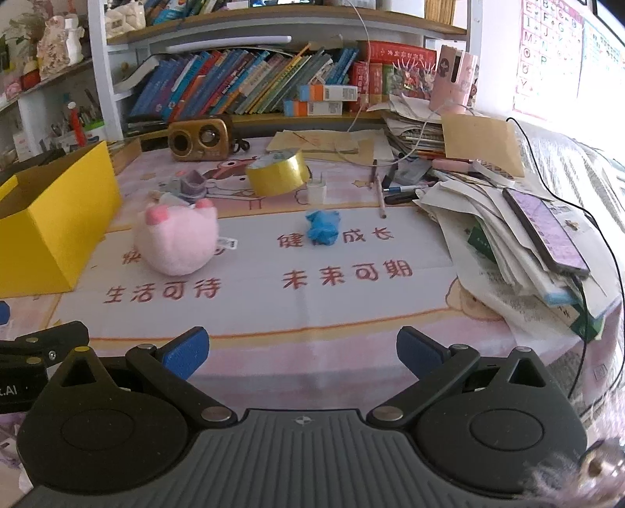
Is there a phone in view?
yes
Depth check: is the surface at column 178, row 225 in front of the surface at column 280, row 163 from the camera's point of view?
yes
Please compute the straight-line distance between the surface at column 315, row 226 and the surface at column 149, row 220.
~0.17 m
